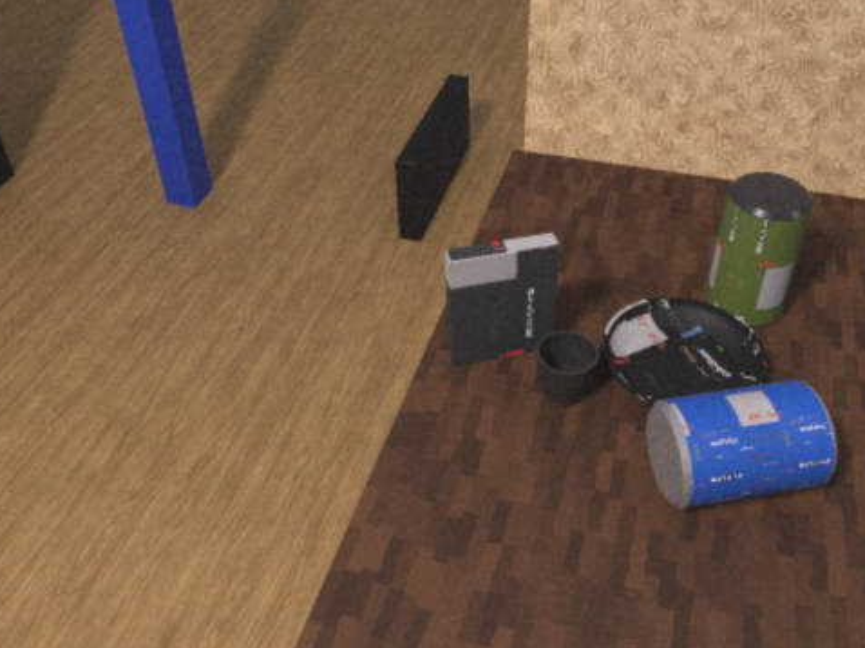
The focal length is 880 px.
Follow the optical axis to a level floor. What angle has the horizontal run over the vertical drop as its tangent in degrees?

47

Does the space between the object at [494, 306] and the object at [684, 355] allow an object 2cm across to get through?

Yes

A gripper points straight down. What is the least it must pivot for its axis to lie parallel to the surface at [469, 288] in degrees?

0

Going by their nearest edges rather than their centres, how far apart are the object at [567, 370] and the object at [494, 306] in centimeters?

2

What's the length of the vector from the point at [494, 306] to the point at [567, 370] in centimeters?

8

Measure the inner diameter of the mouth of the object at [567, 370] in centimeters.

4

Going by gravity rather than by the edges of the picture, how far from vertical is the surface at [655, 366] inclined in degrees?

90

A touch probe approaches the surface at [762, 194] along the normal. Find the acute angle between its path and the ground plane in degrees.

90

